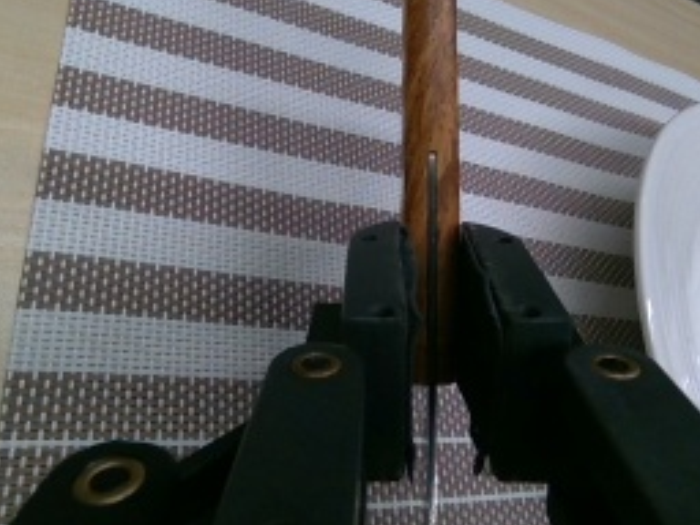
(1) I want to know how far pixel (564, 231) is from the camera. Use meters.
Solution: 0.182
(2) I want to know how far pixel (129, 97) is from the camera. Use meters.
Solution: 0.135
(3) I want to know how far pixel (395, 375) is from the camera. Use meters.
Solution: 0.077
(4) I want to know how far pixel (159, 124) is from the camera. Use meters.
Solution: 0.135
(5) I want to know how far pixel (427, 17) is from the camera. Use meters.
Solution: 0.100
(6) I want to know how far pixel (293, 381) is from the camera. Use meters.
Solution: 0.069
